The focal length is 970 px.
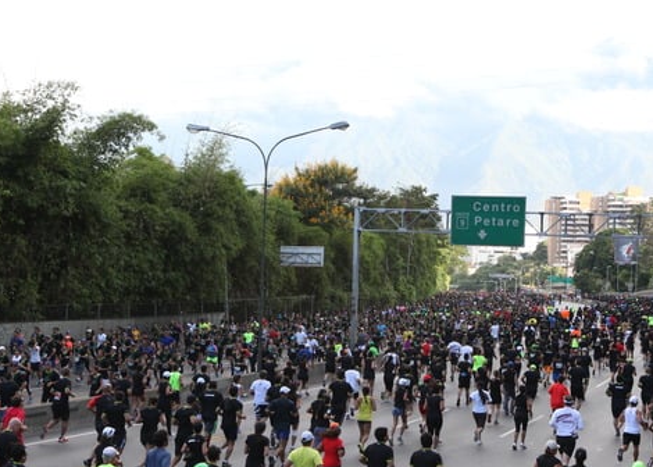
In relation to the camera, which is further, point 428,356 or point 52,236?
point 52,236

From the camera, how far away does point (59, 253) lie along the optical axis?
40.1 m

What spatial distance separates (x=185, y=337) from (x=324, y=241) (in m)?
31.7

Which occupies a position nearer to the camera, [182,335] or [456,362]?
[456,362]

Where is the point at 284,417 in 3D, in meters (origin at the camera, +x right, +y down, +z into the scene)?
(-0.69, 3.03, 16.05)

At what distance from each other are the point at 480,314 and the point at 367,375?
145ft

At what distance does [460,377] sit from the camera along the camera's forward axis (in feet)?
80.8

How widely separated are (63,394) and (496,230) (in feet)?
81.1

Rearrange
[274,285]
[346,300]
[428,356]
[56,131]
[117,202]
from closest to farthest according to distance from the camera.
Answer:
1. [428,356]
2. [56,131]
3. [117,202]
4. [274,285]
5. [346,300]

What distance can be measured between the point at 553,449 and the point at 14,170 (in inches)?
1158

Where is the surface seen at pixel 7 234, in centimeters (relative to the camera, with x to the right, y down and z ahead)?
(-1200, 2, 3709)

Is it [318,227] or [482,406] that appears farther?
[318,227]

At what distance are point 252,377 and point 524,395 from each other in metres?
13.8

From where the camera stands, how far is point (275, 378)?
70.9 ft

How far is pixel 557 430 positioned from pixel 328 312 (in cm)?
5256

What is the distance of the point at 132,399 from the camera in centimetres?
2158

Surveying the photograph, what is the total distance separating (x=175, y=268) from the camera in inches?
1928

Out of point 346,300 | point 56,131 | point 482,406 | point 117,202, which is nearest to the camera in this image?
point 482,406

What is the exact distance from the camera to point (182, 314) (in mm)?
49491

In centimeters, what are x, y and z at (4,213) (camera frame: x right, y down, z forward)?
(-1199, -76, 3673)

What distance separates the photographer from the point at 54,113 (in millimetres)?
36479

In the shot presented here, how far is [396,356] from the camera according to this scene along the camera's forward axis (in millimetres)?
26613

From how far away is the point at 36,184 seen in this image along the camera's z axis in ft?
121
